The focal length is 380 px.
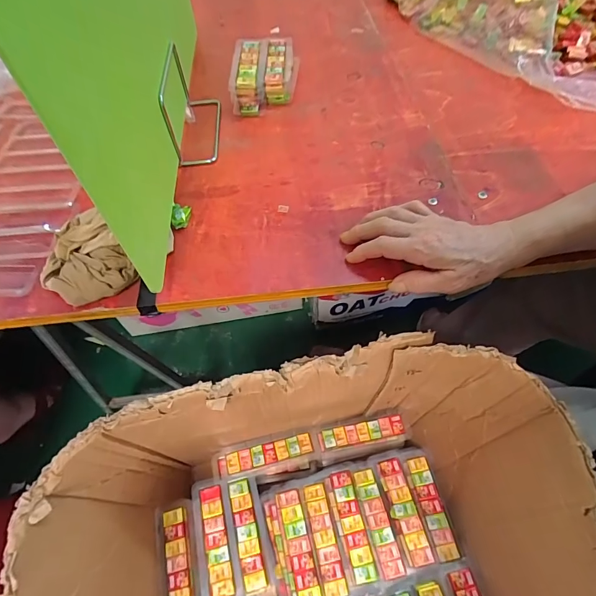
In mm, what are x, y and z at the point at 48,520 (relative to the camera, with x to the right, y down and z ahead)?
(-219, 195, 327)

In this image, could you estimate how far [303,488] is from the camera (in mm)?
495

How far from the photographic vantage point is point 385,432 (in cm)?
55.2

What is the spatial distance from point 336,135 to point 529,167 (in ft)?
0.795

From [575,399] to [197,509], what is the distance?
0.497 m

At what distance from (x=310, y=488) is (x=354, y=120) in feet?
1.642

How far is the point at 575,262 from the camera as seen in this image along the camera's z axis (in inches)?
14.95

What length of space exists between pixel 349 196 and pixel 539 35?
1.532 ft

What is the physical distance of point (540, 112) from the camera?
1.697 feet

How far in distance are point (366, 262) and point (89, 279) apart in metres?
0.267

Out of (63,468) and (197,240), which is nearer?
(63,468)

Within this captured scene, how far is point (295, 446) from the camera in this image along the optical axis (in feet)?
1.747

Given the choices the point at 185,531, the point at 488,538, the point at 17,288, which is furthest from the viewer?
the point at 185,531

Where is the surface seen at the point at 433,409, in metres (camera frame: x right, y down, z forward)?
(0.183, 0.150, 0.510)

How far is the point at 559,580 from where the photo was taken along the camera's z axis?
33.0 cm

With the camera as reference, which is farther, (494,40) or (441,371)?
(494,40)

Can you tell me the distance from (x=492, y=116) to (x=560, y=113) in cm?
8.9

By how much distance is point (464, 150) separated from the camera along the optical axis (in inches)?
18.85

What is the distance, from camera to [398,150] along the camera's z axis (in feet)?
1.614

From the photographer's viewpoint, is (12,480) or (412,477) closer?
(412,477)

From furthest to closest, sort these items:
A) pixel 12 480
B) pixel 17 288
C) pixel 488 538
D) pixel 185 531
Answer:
pixel 12 480 → pixel 185 531 → pixel 488 538 → pixel 17 288

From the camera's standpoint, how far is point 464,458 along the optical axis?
1.541ft

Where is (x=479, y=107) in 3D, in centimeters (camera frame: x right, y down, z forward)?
(25.6, -26.9, 53.5)
